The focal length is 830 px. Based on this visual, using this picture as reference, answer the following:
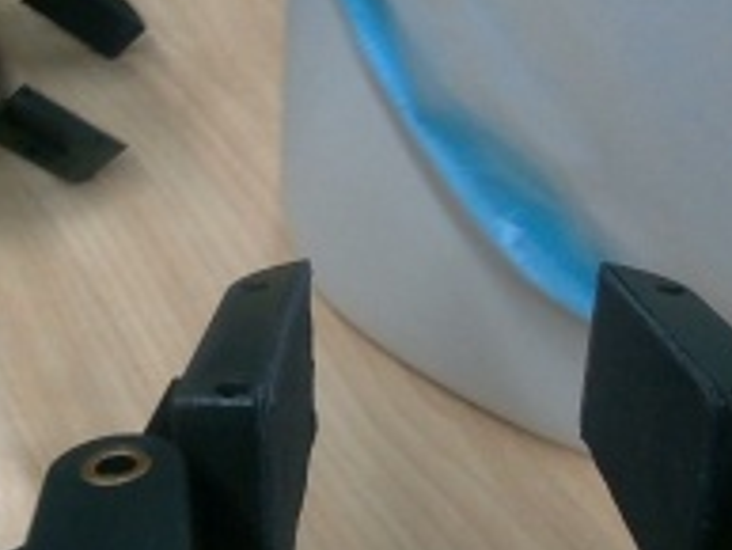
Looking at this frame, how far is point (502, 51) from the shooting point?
0.135 m

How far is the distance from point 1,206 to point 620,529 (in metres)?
0.229

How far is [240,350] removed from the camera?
0.083 meters

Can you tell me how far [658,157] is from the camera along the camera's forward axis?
0.132 m

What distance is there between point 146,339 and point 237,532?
19.5 cm

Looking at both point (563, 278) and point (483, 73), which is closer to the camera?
point (483, 73)

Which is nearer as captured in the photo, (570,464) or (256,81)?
(570,464)

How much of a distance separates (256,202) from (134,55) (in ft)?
0.298

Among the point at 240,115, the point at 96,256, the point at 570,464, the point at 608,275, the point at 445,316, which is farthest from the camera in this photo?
the point at 240,115

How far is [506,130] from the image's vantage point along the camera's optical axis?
0.503ft

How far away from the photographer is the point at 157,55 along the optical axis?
338 millimetres

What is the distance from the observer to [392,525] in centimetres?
23.8

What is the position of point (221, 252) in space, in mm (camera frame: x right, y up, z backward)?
(-50, 8, -285)

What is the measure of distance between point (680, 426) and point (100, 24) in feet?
0.979

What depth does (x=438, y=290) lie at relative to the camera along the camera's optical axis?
218 mm

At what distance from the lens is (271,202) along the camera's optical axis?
30.1 cm

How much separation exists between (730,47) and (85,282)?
0.218m

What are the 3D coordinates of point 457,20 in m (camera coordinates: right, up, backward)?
(0.015, 0.042, -0.138)

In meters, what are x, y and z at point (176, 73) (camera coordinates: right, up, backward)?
(-0.076, 0.080, -0.333)

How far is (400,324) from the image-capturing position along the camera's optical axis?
0.806 ft

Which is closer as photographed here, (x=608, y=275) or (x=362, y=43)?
(x=608, y=275)

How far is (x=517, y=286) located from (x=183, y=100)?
0.598ft

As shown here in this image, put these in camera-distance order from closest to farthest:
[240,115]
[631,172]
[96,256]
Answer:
1. [631,172]
2. [96,256]
3. [240,115]
